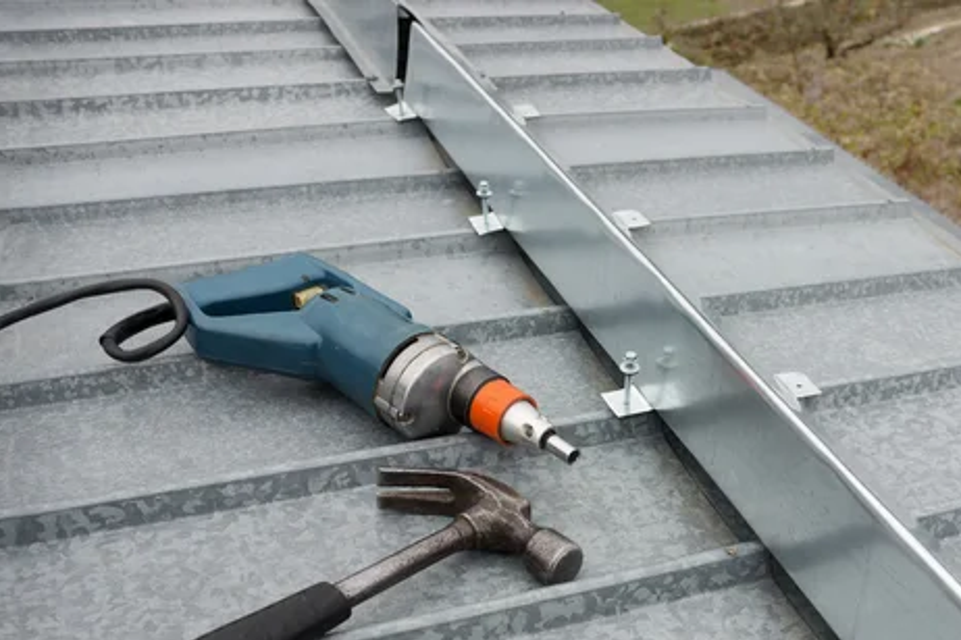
The width across the electric drill @ (358, 350) works out to 72 mm.
The depth of the electric drill @ (358, 350) is 987 mm.
The camera is separated from the claw hammer @ (290, 620) by 791 mm.
